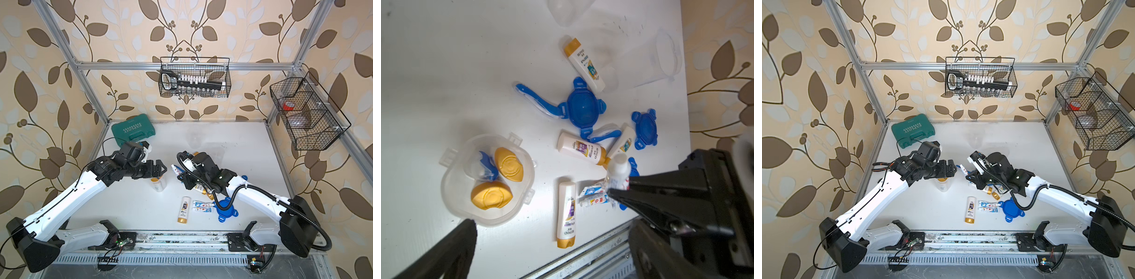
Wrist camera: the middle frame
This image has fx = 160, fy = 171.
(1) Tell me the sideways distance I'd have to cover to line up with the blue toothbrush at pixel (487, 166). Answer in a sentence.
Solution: To be in line with the blue toothbrush at pixel (487, 166), the fingertips should slide 7.2 centimeters left.
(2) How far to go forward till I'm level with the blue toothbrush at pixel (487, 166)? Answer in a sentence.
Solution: In the pointing direction, the distance still to close between the jaws and the blue toothbrush at pixel (487, 166) is 7.9 centimeters.
